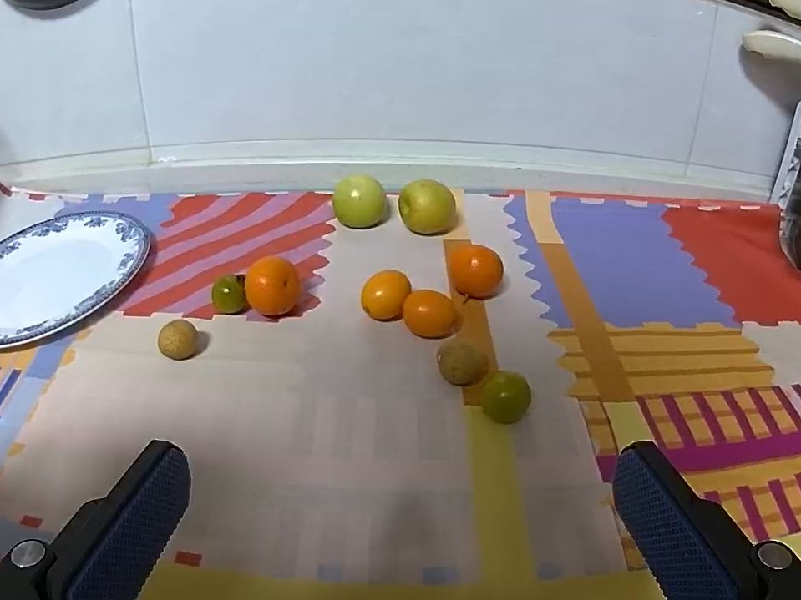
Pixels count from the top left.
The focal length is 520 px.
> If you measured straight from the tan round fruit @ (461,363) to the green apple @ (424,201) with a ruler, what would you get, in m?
About 0.181 m.
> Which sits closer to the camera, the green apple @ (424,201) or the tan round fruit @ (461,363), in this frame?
That's the tan round fruit.
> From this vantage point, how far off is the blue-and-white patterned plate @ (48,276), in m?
Somewhere near 0.393 m.
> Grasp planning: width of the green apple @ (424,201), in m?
Close to 0.049 m.
